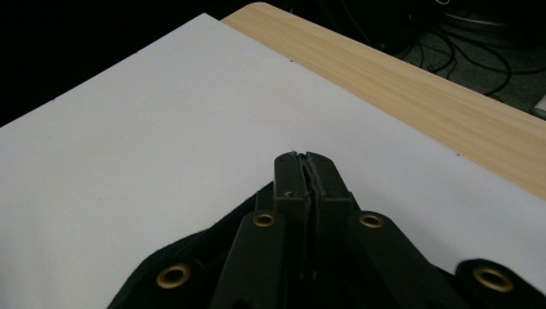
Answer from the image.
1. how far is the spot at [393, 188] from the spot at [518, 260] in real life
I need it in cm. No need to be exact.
Just about 8 cm.
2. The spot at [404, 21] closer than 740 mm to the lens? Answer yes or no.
no
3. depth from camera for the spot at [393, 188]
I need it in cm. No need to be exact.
Roughly 22 cm from the viewpoint.
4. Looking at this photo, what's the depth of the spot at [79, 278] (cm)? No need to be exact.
It's roughly 22 cm from the lens.
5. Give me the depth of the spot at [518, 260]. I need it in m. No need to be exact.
0.17 m from the camera.
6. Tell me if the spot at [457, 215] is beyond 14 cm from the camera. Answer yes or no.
yes
